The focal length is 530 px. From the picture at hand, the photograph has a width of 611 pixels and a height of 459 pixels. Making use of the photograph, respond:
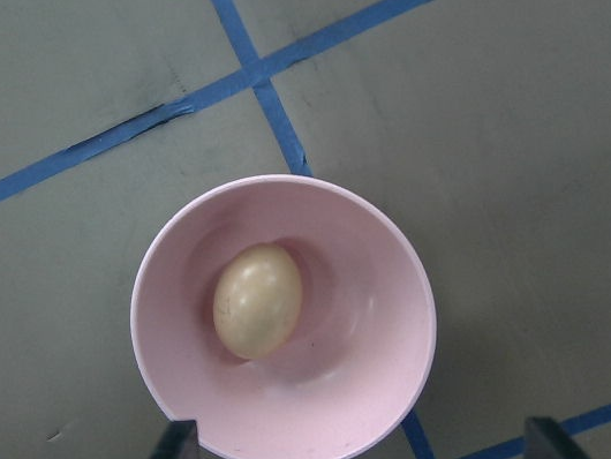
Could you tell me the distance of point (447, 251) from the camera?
279mm

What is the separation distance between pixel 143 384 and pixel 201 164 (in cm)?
12.9

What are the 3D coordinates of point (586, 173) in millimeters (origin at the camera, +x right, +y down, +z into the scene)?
(143, -28, 268)

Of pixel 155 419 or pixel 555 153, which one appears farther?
pixel 155 419

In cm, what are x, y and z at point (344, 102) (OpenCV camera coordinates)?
(2.0, -6.5, 27.4)

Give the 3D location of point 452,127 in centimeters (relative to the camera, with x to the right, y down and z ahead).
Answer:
(7.5, -5.2, 27.1)

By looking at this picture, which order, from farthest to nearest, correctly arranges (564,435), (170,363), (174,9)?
(174,9) > (170,363) > (564,435)

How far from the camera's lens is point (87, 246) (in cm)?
29.6

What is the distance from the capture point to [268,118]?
0.915 ft

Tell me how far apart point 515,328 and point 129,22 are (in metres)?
0.258

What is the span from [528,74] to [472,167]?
0.053 m

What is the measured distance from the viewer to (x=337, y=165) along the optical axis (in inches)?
10.98

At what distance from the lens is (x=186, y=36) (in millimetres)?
277

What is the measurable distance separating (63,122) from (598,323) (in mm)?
303

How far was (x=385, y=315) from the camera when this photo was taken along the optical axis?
25.9 centimetres

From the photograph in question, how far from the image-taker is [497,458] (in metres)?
0.290

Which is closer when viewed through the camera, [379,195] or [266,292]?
[266,292]

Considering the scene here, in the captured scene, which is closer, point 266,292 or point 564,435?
point 564,435

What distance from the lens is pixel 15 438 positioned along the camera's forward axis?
314 mm

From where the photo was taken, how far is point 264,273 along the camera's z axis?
0.842 ft

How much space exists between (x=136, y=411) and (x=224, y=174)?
0.145 metres

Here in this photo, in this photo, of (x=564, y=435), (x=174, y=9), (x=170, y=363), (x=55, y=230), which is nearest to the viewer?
(x=564, y=435)

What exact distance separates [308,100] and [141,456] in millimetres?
222
